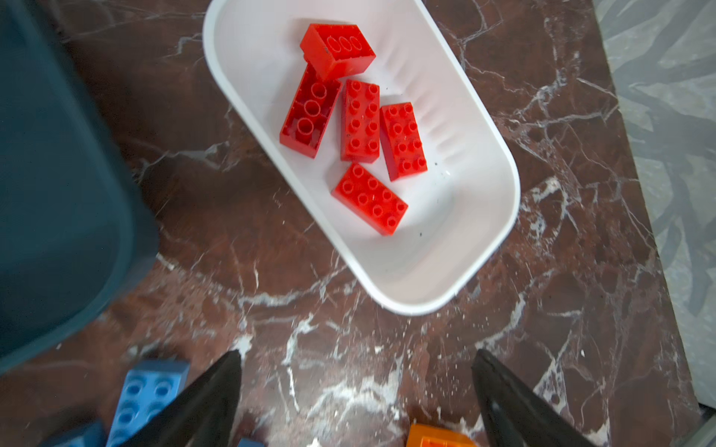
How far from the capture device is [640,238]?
0.359m

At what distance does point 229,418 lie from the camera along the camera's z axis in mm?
86

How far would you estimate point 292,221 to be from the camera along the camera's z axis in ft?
0.720

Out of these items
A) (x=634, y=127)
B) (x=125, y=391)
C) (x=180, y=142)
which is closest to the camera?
(x=125, y=391)

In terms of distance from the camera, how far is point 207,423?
7.8 centimetres

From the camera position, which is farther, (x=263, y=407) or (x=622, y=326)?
(x=622, y=326)

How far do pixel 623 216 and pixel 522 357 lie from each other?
25.1 cm

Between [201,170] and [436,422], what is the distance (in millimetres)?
304

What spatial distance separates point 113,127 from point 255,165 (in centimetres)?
10.1

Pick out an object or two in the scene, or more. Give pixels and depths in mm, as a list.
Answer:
- white tub (484, 239): 207 mm

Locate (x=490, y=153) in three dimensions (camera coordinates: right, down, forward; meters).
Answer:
(0.117, -0.057, 0.220)

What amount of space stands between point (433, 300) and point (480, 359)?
9.0 cm

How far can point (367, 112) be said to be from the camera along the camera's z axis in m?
0.223

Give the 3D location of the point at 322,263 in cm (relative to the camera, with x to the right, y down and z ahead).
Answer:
(-3.0, 3.4, 22.5)

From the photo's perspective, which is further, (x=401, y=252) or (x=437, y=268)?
(x=401, y=252)

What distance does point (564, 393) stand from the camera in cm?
29.5

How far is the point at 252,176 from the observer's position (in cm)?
21.3

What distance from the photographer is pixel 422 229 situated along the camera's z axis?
0.253m
